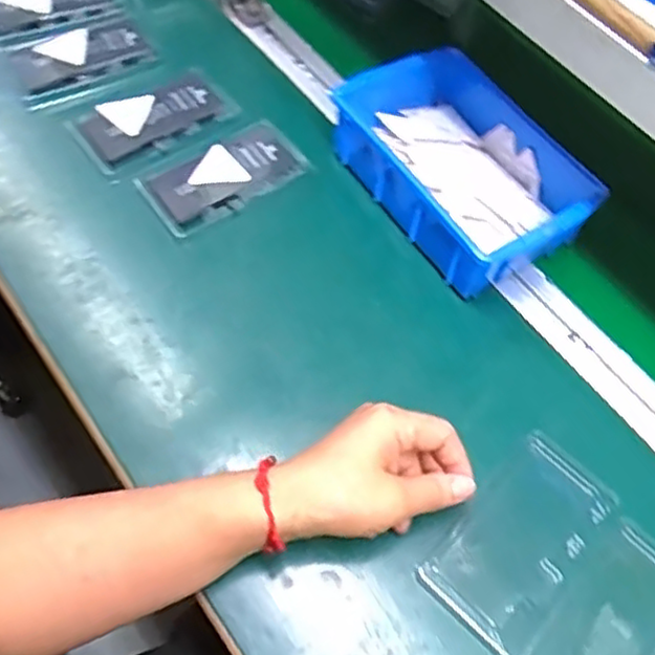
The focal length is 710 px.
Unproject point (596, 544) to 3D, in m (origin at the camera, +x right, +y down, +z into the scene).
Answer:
(0.173, 0.138, 0.447)

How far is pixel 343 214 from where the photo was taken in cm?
57.3

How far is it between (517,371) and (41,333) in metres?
0.344

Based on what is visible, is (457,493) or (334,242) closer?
(457,493)

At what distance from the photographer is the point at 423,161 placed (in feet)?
1.899

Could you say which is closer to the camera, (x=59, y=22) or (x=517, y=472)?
(x=517, y=472)

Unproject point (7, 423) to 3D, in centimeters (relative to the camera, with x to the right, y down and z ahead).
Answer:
(-53.6, 16.0, 127.1)

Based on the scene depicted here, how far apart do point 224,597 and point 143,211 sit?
0.297 meters

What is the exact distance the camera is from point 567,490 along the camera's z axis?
1.524 ft

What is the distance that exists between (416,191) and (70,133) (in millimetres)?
300

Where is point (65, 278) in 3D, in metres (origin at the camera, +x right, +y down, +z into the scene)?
(-0.192, -0.038, 0.546)

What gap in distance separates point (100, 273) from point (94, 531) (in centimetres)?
20.7

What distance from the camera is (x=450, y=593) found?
0.439m

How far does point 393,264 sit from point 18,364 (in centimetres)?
83.7

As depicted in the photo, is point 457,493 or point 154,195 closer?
point 457,493

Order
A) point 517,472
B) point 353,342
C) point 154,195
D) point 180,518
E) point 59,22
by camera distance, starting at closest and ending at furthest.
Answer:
point 180,518 < point 517,472 < point 353,342 < point 154,195 < point 59,22

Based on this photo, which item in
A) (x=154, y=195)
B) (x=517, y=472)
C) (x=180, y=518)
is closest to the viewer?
(x=180, y=518)

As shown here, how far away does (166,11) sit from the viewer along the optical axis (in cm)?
71.2

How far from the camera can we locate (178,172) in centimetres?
58.6

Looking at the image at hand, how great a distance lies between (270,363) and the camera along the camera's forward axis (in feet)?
1.687

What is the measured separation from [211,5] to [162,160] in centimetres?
21.7

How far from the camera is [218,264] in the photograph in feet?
1.814

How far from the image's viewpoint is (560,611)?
431 mm
